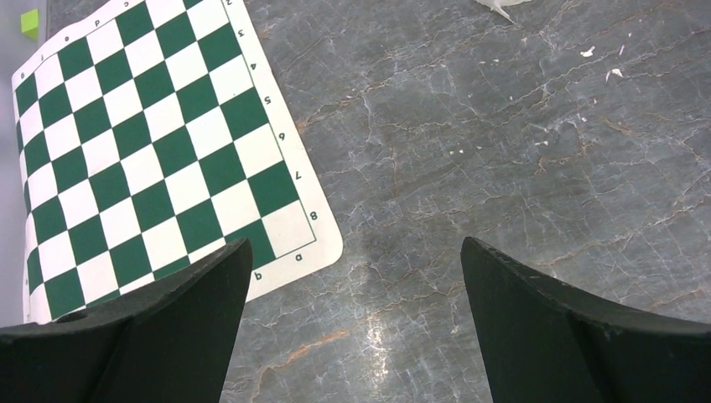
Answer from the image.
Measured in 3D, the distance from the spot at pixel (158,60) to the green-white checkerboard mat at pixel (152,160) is 10.0 cm.
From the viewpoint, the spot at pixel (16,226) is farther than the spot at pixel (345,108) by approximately 8.4 cm.
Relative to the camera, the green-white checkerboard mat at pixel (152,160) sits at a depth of 33.1 cm.
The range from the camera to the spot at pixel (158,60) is 34.7 cm.
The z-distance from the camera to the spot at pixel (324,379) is 27.4 cm.
